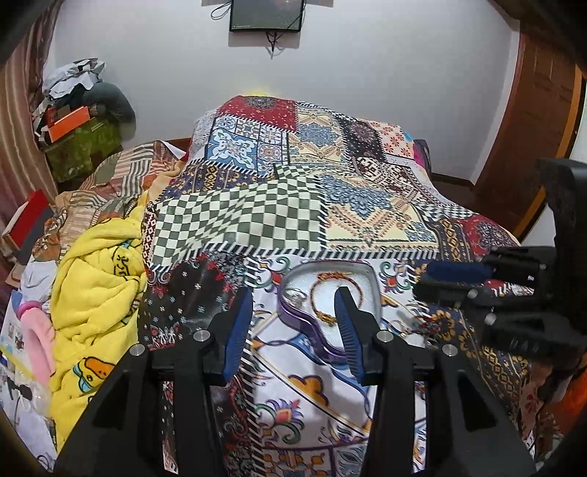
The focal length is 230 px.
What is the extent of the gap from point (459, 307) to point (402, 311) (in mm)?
116

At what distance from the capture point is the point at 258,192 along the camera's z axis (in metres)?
0.307

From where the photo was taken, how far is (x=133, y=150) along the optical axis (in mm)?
743

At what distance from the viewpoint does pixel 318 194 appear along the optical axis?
30.4 cm

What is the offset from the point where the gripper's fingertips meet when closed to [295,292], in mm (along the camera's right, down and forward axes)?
(1, 15, 66)

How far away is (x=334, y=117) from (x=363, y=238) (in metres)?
0.598

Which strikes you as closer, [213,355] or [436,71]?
[213,355]

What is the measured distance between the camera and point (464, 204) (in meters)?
1.600

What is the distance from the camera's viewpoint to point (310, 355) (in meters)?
0.182

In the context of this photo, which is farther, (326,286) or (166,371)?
(326,286)

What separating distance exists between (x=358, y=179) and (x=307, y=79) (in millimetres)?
1110

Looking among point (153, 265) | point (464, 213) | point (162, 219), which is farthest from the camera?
point (464, 213)

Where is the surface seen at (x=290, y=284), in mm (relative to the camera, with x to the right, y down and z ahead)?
(-4, 43, 201)

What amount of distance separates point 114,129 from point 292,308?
65.97 inches

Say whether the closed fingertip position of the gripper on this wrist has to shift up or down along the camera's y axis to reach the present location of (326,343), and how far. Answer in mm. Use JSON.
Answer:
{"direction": "down", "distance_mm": 51}

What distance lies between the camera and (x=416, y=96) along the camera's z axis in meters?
1.213

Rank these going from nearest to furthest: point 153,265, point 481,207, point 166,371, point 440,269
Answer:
point 166,371 → point 440,269 → point 153,265 → point 481,207

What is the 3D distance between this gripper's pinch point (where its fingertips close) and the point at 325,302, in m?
0.078

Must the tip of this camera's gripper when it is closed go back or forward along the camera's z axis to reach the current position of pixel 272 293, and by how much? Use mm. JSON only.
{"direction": "forward", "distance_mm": 91}

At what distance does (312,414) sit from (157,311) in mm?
207

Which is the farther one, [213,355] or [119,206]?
[119,206]

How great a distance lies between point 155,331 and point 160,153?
0.791 metres

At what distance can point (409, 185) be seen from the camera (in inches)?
22.72

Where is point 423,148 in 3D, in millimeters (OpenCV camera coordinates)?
(944, -646, 1362)

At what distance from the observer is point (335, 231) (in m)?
0.284

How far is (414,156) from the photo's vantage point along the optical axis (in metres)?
0.721

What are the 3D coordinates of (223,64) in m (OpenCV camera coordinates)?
(-0.422, -1.025, 1.009)
